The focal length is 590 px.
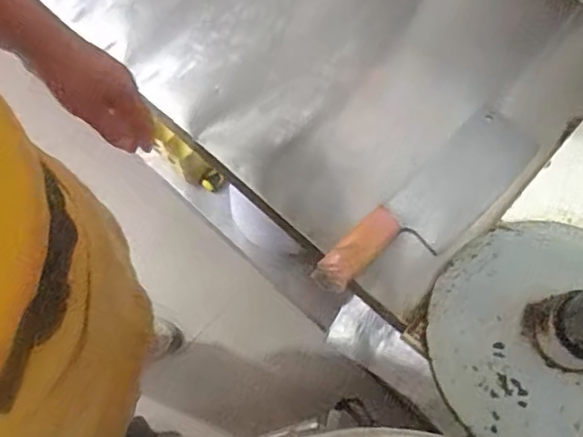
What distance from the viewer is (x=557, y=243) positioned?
22.44 inches

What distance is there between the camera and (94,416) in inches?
23.22

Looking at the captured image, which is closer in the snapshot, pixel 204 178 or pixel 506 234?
pixel 506 234

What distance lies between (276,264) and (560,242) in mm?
662

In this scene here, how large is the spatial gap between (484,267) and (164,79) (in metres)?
0.410

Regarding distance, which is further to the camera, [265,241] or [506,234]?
[265,241]

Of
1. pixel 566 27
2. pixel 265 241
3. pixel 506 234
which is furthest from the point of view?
pixel 265 241

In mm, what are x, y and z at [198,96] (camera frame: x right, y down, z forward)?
(-107, -139, 679)

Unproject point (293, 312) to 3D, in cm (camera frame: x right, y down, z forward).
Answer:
(0.4, 20.0, 126.0)

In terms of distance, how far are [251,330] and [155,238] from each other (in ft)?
0.962

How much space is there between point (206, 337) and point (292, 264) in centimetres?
32.2

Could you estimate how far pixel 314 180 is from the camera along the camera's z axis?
2.113 ft

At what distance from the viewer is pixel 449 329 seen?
54.1 cm

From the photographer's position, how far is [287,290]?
1163 mm

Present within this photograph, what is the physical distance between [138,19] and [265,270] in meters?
0.603

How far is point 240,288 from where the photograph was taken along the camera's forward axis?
1296 millimetres

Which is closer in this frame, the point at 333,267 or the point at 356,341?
the point at 333,267

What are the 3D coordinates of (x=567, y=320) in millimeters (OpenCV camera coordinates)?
(220, 81, 472)

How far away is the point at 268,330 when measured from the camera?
1287 mm

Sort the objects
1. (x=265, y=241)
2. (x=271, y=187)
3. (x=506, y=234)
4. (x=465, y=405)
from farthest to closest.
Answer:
(x=265, y=241) → (x=271, y=187) → (x=506, y=234) → (x=465, y=405)

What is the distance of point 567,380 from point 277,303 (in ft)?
2.652

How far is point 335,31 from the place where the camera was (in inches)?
28.46

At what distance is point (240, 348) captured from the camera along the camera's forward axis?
1313mm
